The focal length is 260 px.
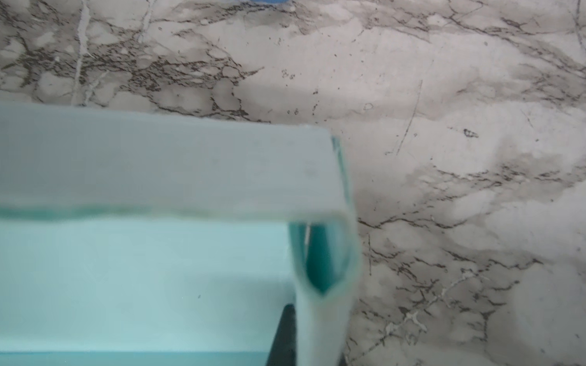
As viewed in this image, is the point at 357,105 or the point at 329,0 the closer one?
the point at 357,105

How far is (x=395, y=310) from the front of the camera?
0.441 ft

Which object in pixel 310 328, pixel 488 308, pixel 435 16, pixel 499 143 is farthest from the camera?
pixel 435 16

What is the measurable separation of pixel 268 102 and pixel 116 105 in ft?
0.335

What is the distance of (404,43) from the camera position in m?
0.175

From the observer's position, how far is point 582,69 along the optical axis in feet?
0.519

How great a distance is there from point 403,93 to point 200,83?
13.6cm

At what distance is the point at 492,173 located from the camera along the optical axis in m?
0.147

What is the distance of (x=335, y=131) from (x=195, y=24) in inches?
5.14

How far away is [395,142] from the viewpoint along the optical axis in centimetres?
15.7

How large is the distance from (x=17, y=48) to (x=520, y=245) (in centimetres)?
35.6

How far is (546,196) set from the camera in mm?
141

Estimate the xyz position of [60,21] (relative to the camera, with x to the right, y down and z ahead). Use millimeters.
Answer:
(-176, -116, 206)

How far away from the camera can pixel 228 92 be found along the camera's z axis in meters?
0.177

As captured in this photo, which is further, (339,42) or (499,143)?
(339,42)

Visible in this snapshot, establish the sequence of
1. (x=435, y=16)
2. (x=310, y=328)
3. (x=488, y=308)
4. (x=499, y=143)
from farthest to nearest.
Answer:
(x=435, y=16)
(x=499, y=143)
(x=488, y=308)
(x=310, y=328)

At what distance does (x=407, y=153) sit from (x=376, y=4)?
0.113 meters

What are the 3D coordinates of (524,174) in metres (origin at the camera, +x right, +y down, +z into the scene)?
(0.136, -0.005, 0.145)

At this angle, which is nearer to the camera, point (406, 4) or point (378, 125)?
point (378, 125)

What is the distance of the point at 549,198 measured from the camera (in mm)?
141

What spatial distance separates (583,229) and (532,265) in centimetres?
3.6

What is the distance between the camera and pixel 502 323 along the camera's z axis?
0.128 m

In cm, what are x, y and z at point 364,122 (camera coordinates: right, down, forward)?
(4.6, -3.7, 16.3)
